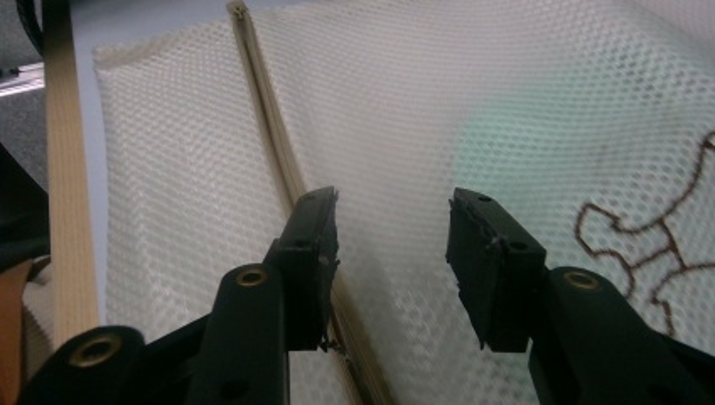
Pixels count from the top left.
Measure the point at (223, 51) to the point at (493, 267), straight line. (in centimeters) Roughly 17.3 centimeters.
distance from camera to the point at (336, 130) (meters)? Roughly 0.168 meters.
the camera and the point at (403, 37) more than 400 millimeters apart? No.
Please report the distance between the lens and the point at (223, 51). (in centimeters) Roughly 18.6 centimeters.
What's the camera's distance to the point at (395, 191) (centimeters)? Roughly 15.4 centimeters.
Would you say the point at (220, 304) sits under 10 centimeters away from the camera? Yes.
